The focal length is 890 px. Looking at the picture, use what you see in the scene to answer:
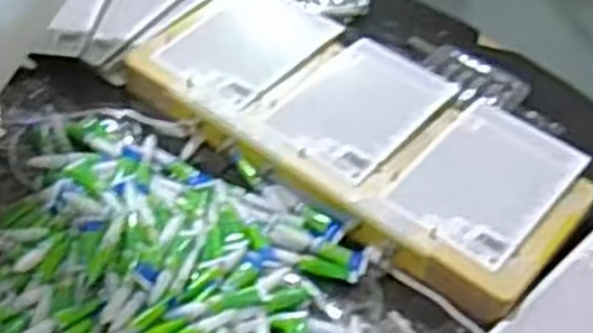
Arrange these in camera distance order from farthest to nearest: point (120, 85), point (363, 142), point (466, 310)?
point (120, 85), point (363, 142), point (466, 310)

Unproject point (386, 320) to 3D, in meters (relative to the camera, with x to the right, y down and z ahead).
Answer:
(0.072, 0.122, 0.710)

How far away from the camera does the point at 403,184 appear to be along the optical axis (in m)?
0.765

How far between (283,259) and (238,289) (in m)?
0.055

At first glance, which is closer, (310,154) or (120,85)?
(310,154)

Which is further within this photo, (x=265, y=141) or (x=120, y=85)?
(x=120, y=85)

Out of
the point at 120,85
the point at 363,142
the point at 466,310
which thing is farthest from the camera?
the point at 120,85

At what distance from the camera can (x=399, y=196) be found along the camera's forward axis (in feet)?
2.481

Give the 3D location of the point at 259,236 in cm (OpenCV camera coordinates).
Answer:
(-3.1, 5.8, 73.9)

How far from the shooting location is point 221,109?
81.0cm

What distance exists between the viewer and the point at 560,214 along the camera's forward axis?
0.758 m

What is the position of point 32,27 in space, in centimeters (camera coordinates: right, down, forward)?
(-21.7, -11.4, 71.4)

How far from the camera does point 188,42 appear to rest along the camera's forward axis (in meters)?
0.871

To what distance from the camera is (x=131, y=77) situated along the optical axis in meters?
0.858

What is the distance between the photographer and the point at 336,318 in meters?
0.698

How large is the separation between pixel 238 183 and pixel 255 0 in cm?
23.9

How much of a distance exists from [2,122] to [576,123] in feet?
1.848

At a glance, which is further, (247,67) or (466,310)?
(247,67)

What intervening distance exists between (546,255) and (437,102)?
0.181 m

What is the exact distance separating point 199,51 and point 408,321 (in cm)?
33.6

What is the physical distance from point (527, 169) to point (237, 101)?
264mm

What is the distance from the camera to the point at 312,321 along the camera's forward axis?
0.691 meters

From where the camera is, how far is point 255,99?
82.5cm
